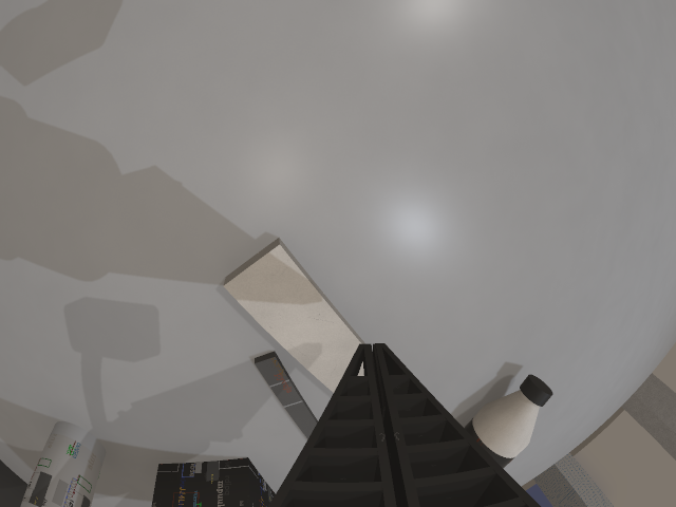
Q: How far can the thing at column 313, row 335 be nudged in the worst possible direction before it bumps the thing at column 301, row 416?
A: 1.0 cm
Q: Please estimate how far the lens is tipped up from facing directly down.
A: 25 deg
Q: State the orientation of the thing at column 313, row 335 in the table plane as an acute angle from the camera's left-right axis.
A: 57 deg
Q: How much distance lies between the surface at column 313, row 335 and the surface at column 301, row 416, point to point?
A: 7.4 cm
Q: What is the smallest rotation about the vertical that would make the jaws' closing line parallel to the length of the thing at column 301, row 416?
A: 73 deg
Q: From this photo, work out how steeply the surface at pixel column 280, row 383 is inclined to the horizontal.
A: 0 deg
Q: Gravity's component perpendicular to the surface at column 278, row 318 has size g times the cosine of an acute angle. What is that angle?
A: 0 deg
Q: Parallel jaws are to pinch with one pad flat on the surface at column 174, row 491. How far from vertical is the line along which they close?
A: 90 deg
